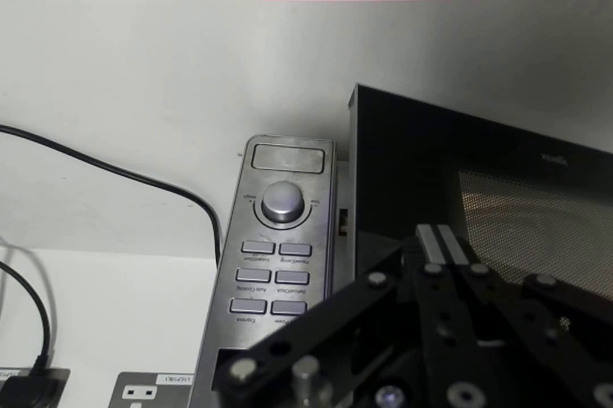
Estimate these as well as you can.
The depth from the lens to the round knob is 29.5 centimetres.
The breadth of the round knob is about 3.2 centimetres.
